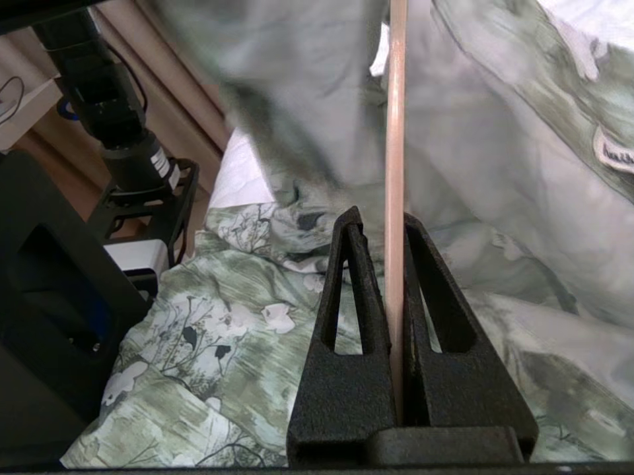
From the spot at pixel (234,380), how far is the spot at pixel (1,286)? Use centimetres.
18.7 centimetres
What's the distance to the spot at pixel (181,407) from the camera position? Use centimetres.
36.3 centimetres
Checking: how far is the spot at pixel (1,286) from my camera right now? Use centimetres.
32.0 centimetres
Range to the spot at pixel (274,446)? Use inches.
12.0 inches
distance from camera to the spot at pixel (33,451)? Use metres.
0.406 metres
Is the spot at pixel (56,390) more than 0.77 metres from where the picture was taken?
no
